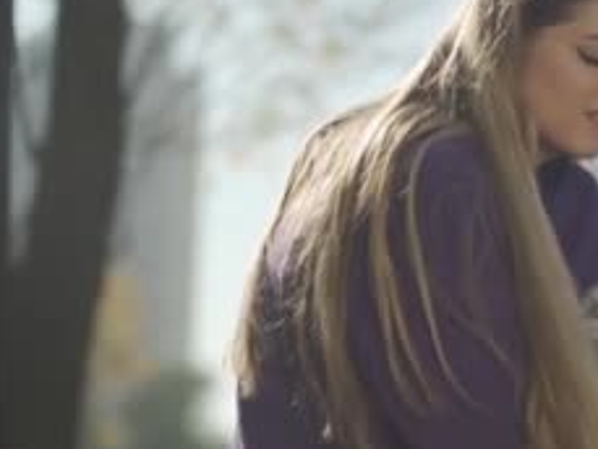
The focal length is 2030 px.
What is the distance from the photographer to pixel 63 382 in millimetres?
10101

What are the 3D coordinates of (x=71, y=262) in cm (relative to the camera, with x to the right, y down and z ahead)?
(-114, 19, 1037)

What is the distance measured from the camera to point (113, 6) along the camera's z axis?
33.8 ft

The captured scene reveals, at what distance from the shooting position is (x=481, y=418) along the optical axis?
261 centimetres

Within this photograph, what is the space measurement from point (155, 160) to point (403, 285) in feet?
37.8

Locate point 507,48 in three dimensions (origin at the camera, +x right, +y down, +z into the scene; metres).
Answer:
(0.31, -0.26, 2.97)

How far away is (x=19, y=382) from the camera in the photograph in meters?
9.93

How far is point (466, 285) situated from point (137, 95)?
34.9 feet

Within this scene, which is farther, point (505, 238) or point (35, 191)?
point (35, 191)

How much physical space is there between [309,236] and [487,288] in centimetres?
29

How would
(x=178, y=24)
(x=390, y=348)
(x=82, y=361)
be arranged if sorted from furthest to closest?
(x=178, y=24)
(x=82, y=361)
(x=390, y=348)

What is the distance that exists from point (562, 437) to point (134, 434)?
192 ft

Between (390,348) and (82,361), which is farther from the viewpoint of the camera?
(82,361)

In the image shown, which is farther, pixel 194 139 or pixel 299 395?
pixel 194 139

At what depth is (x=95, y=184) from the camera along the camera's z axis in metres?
10.5

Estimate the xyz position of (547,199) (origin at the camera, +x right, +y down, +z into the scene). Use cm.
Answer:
(38, -4, 313)

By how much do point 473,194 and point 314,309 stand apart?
27 centimetres

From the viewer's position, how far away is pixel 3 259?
192 centimetres

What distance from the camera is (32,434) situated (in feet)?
32.8

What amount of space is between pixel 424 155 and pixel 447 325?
25 cm

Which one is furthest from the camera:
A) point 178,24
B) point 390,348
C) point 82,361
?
point 178,24

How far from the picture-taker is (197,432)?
61.8m

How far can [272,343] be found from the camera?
2.87 metres
